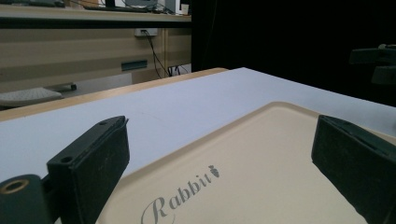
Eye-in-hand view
What is the distance between the tray at 281,154 and the surface at 105,176, measured point to point, in millimeters?
Answer: 245
If you stretched a string from the surface at 52,25 straight to the surface at 112,53, how long would it be, in millimeters?
Answer: 473
Find the distance between the tray at 281,154 and the camera. (Unit: millimeters)
Answer: 269
Is the surface at 102,140 nearer to the camera than the surface at 112,53, or the other way round?
Answer: surface at 102,140
So how far away from us is the surface at 52,25 in this picture, in millimeters?
Answer: 854
